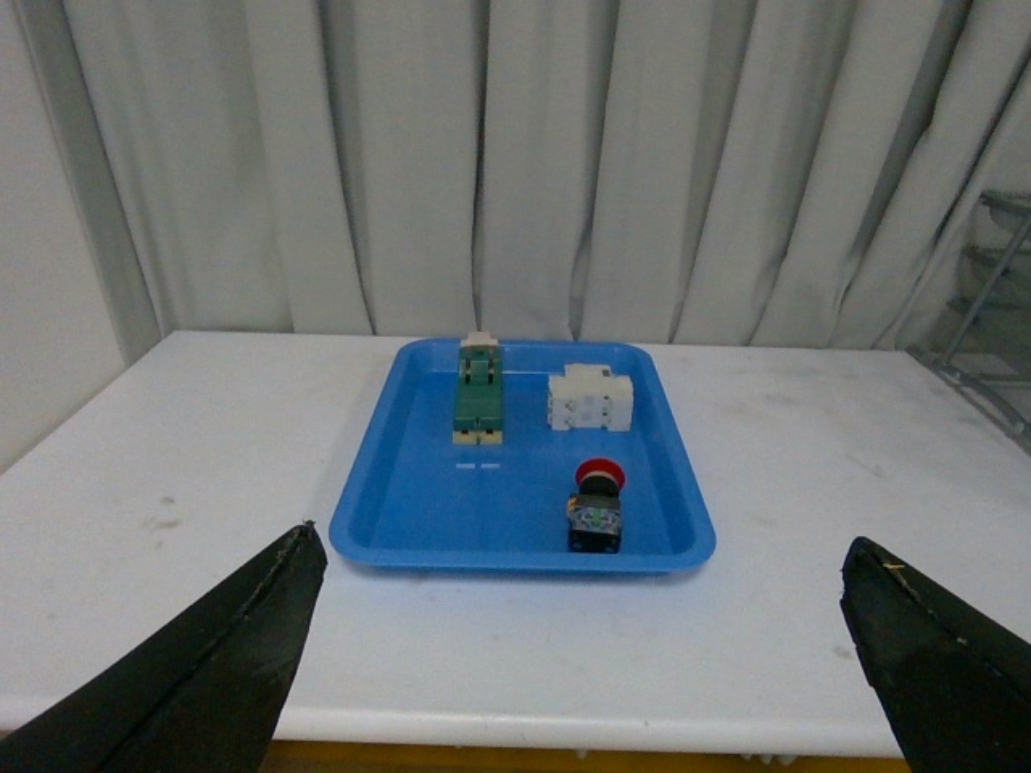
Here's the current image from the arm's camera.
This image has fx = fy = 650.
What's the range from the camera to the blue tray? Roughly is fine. around 0.49 m
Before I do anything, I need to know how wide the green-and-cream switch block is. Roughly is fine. around 0.04 m
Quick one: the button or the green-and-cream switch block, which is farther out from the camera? the green-and-cream switch block
